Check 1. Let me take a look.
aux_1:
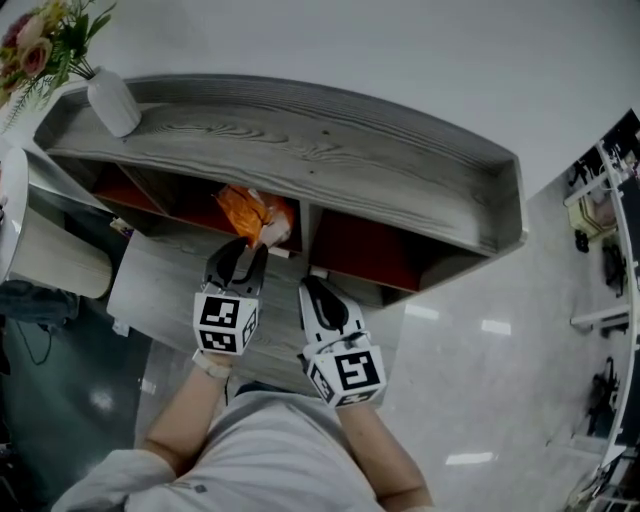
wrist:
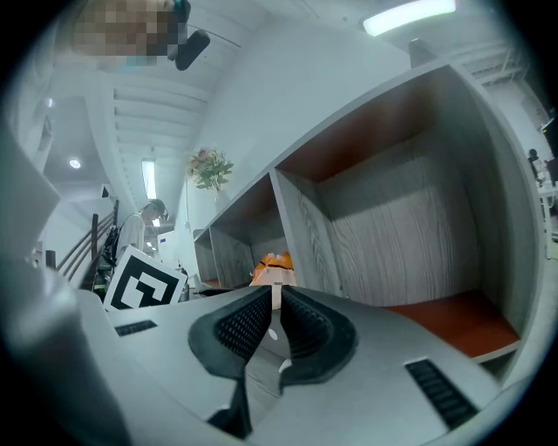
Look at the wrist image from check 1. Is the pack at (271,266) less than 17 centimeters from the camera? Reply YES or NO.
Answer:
NO
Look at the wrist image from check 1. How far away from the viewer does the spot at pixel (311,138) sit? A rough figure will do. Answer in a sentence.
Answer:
It's 14 centimeters away.
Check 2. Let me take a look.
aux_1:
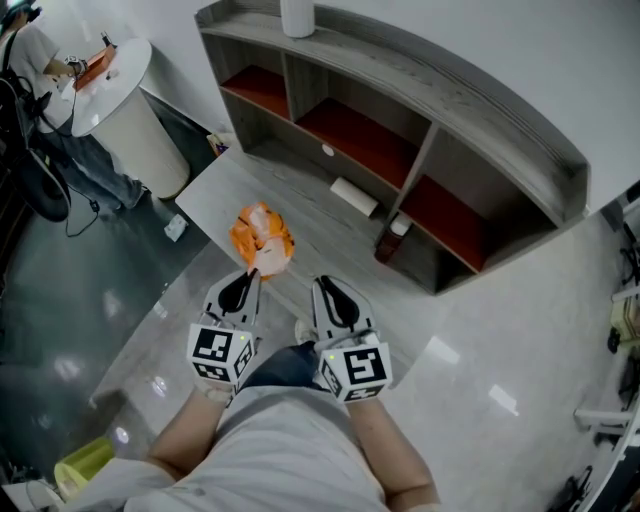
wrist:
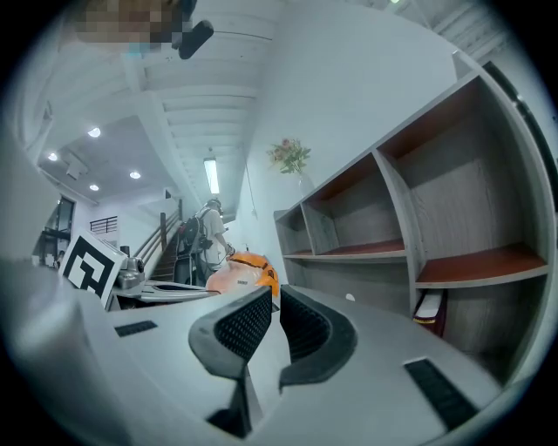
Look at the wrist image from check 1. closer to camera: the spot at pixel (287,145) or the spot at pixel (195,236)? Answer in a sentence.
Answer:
Pretty sure it's the spot at pixel (287,145).
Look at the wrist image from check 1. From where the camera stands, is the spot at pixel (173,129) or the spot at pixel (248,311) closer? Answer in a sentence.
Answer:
I'd say the spot at pixel (248,311).
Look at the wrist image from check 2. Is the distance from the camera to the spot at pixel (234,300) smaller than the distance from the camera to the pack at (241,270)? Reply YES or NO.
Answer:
YES
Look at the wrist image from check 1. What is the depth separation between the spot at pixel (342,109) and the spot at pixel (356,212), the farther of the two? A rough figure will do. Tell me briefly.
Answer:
Close to 11 centimeters.
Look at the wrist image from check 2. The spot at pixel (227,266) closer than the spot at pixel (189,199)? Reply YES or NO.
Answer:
YES
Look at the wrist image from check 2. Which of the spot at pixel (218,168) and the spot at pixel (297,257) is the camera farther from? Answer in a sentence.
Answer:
It's the spot at pixel (218,168).
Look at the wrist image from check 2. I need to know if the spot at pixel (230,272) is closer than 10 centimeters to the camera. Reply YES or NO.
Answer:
NO
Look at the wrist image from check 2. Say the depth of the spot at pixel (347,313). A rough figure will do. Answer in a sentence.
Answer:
It's about 6 centimeters away.
